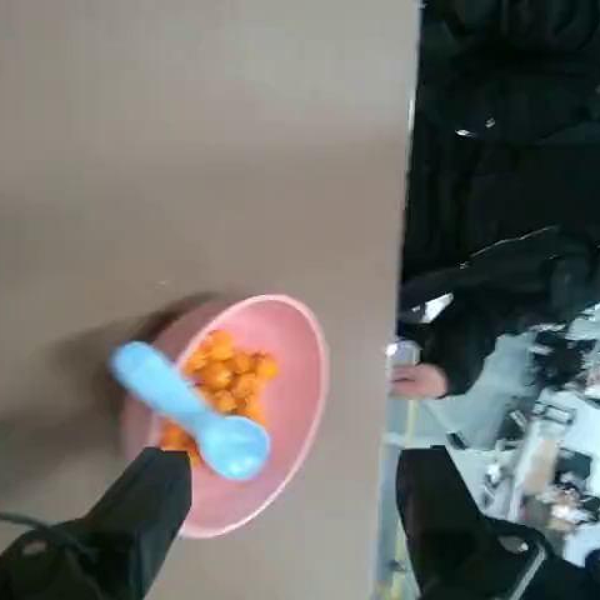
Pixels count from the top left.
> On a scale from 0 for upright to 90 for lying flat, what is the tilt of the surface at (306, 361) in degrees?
10 degrees.
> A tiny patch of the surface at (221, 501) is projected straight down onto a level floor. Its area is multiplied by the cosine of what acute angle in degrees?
70 degrees.
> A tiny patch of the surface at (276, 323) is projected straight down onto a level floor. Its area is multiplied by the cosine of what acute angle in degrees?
69 degrees.
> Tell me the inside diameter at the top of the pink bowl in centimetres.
12.6 cm.
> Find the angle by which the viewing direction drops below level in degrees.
34 degrees.
